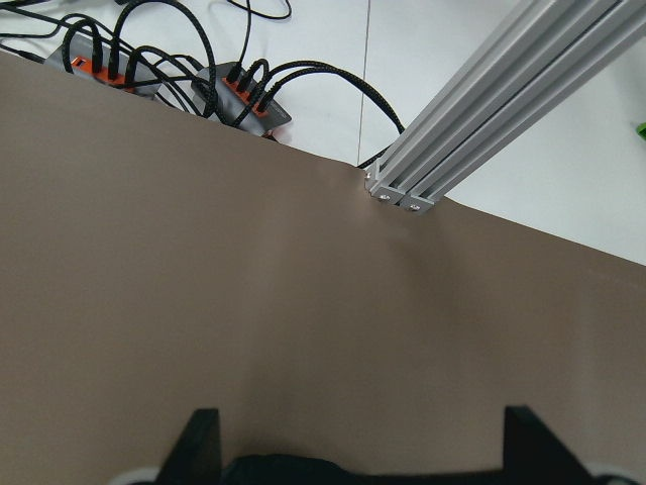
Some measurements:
**Question:** Which would the camera see as farther away: the point at (446, 39) or the point at (372, 355)?
**Answer:** The point at (446, 39).

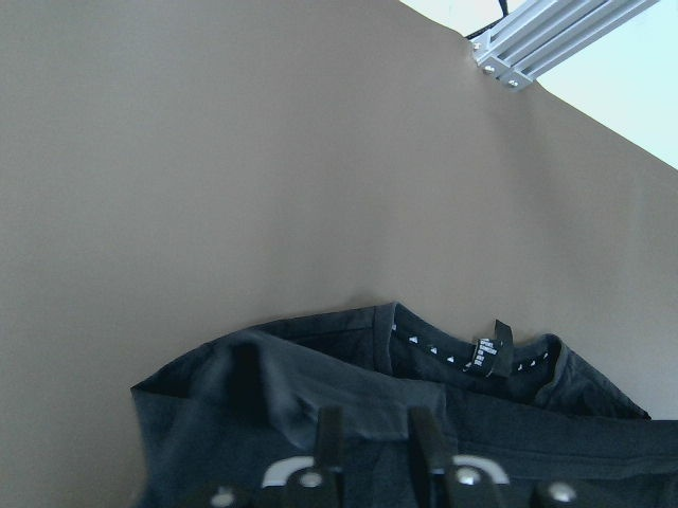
**Question:** Which would the camera see as farther away: the point at (346, 397) or the point at (440, 303)?
**Answer:** The point at (440, 303).

